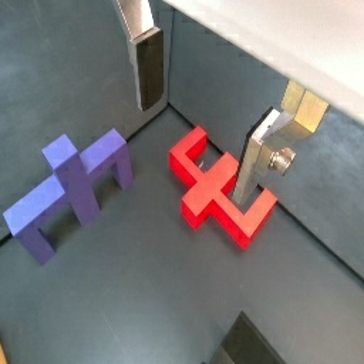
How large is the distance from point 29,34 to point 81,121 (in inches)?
4.36

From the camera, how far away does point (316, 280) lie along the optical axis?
0.290m

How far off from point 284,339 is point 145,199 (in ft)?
0.753

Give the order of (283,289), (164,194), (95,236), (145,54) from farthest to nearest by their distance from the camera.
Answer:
(164,194) > (95,236) > (283,289) > (145,54)

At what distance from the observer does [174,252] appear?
1.008 ft

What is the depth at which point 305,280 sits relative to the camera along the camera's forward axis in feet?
0.950

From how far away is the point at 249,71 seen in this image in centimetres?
36.2

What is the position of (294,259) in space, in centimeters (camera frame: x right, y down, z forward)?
(16.1, 7.8, 30.4)

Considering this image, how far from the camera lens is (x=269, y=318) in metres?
0.268

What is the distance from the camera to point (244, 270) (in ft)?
0.970

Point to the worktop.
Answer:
(156, 292)

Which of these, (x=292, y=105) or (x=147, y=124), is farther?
(x=147, y=124)

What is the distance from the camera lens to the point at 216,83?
39.2cm

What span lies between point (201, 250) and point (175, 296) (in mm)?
58

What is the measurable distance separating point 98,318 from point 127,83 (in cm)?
28.8

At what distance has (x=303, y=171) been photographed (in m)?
0.318

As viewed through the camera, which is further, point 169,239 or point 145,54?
point 169,239

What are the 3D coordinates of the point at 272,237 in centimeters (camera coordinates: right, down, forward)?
(13.6, 5.9, 31.8)
